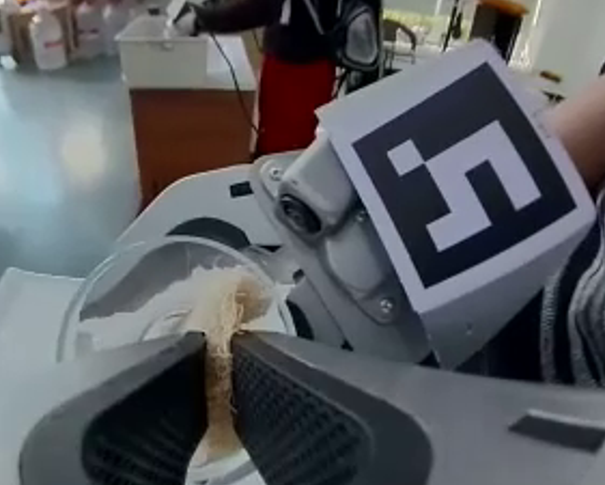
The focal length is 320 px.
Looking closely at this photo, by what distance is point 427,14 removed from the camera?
3354mm

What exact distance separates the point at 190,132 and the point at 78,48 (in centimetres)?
246.5

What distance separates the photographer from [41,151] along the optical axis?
3.923 ft

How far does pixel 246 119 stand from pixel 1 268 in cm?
95.4

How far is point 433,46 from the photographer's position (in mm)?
3599

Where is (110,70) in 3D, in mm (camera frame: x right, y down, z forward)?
(-1510, -1363, 2057)

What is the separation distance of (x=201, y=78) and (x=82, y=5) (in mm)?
2646

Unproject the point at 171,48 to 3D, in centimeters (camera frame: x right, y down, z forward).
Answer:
(-31.4, -48.1, 66.8)

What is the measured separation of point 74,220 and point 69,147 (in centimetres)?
55.4

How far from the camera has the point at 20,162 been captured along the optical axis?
110.8cm

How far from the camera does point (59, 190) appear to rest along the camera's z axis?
1073 mm

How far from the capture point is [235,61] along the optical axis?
3.246ft

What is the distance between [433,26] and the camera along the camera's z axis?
348.7 cm

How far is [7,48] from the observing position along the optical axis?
67.57 inches

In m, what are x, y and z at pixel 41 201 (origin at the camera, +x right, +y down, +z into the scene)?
(-1.003, -0.118, 1.007)

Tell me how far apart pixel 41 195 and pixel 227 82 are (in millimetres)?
895

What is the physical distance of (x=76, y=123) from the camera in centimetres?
142.2
